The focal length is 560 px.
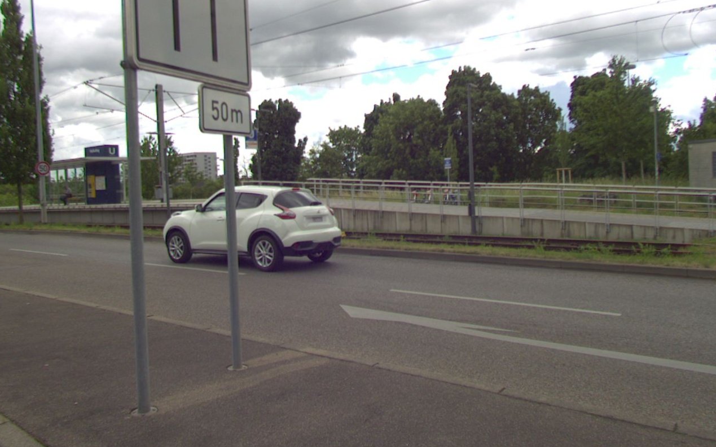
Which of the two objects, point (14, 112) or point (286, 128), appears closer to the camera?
point (14, 112)

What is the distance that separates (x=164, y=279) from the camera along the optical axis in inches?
384

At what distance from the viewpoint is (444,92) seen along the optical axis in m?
47.1

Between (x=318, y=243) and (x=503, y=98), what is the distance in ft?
126

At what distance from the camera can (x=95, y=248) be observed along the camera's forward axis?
51.2 ft

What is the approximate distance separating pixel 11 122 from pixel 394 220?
17.8m

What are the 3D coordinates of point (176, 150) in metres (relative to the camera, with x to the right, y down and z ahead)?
(-17.22, -6.75, 52.28)

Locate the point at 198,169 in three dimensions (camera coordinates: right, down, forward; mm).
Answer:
(-14628, -4755, 50612)

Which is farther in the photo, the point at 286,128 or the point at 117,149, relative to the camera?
the point at 286,128

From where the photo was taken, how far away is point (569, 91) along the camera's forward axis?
44.0m

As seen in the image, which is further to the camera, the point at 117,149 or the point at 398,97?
the point at 398,97

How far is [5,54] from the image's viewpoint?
24.1 metres

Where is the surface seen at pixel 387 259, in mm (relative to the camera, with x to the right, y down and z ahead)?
(606, 720, 11765)

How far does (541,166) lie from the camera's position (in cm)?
4576

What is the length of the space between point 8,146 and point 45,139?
1598 millimetres

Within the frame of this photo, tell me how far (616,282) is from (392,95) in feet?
144

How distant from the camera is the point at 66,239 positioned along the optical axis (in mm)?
18488

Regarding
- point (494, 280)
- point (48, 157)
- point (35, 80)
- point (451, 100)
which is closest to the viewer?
point (494, 280)

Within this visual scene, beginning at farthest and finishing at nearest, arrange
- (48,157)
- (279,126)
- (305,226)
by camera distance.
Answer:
(279,126) → (48,157) → (305,226)

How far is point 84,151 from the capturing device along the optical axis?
3465cm

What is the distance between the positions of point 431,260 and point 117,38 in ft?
28.8

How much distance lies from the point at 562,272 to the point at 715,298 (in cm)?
258

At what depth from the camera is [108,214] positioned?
30.5 m
